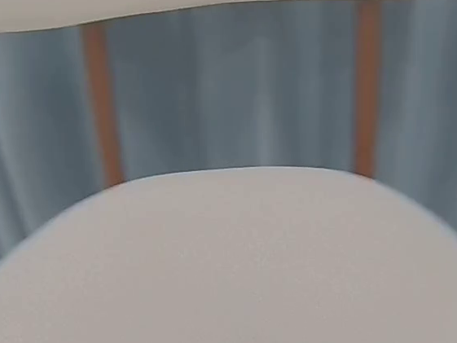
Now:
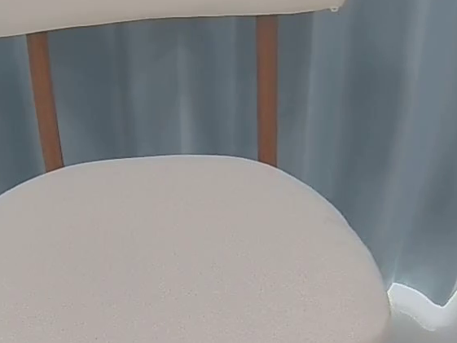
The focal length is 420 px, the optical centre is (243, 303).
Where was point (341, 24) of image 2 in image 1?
[443, 10]
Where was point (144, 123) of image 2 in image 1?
[216, 126]
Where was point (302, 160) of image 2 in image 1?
[398, 167]
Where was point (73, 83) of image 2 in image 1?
[134, 80]
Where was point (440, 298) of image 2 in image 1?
out of view
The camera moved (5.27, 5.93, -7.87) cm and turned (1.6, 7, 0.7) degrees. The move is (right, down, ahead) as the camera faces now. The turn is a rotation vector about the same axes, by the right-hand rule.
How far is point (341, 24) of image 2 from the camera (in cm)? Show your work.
Match in image 1: (443, 10)
Lens distortion: too large to triangulate
Depth by eye ~ 64.5 cm
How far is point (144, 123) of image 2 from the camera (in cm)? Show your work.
Match in image 1: (216, 126)
Lens distortion: too large to triangulate
Depth by eye ~ 72.0 cm
